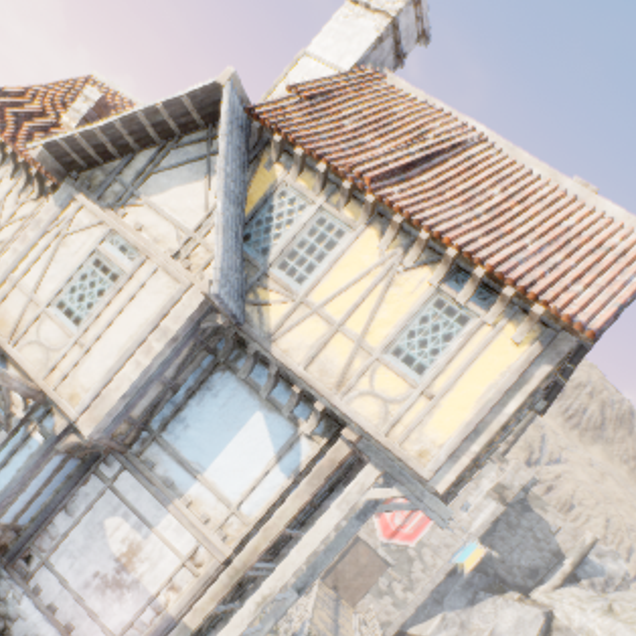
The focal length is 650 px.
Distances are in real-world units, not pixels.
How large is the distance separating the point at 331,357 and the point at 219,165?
11.6 feet

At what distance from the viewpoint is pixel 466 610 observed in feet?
139

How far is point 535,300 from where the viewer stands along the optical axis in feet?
32.0

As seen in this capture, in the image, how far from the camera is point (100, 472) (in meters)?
11.0

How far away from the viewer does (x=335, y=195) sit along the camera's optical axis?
11.4m

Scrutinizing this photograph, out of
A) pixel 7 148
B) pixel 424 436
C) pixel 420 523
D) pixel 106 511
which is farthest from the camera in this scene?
pixel 420 523

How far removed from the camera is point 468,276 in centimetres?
1051

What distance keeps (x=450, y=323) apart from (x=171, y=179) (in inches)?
218

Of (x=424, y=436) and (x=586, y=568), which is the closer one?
(x=424, y=436)

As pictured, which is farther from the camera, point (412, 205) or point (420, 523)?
point (420, 523)

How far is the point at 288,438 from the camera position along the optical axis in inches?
419

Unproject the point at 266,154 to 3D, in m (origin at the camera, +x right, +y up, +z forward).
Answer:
(-0.96, 2.75, 11.93)

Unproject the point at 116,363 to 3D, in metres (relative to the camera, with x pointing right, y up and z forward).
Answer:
(-3.32, -0.76, 10.40)

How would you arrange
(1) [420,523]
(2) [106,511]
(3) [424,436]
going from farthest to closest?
(1) [420,523] > (2) [106,511] > (3) [424,436]

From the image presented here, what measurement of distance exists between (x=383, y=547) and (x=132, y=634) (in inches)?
1378

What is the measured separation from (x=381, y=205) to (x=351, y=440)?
12.4 ft

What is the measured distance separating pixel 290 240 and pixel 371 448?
373 cm

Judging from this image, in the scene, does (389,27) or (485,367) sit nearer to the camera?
(485,367)

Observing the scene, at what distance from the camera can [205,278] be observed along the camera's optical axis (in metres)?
9.91

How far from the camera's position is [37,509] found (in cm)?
1092

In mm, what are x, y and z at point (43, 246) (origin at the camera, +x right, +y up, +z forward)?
(-5020, 1272, 11769)

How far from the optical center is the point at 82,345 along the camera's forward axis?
35.2ft

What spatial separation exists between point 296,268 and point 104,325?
132 inches
